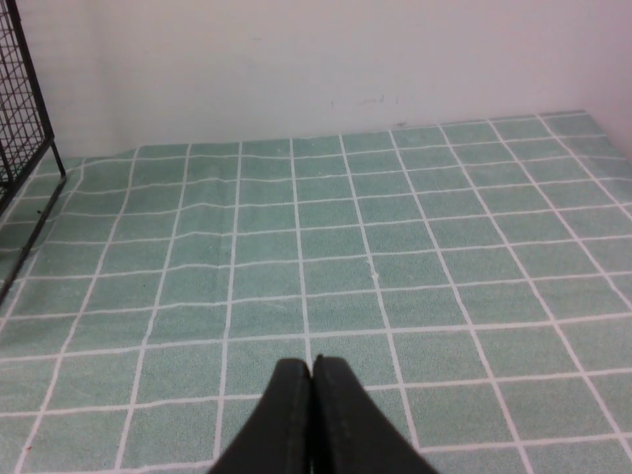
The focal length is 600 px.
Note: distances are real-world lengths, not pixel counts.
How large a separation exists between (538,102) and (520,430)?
388 millimetres

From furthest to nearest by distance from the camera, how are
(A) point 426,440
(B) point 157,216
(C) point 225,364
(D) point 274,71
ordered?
1. (D) point 274,71
2. (B) point 157,216
3. (C) point 225,364
4. (A) point 426,440

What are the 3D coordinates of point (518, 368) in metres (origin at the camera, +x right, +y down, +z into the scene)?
(0.108, 0.071, 0.328)

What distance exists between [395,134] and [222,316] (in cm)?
28.8

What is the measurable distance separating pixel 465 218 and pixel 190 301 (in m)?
0.21

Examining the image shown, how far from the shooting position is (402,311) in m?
0.36

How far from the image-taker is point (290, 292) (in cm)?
37.9

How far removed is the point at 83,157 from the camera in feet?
1.81

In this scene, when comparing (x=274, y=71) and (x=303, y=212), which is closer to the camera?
(x=303, y=212)

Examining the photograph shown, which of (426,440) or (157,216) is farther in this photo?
(157,216)

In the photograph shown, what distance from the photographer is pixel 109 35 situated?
1.624 ft

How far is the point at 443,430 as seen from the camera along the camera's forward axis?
0.966 ft

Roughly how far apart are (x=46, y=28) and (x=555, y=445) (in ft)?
1.55

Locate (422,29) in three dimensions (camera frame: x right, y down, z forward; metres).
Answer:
(0.093, -0.181, 0.533)

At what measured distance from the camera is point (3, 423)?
29.4cm

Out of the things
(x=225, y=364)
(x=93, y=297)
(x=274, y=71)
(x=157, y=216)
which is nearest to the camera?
(x=225, y=364)

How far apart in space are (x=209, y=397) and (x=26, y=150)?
311mm

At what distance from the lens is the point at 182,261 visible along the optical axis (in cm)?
40.9

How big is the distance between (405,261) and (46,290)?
0.24m

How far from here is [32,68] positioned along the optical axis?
465 millimetres

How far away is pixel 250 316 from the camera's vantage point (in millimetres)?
362

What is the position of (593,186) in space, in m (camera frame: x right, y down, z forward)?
(0.218, -0.040, 0.487)

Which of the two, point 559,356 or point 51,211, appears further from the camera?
point 51,211
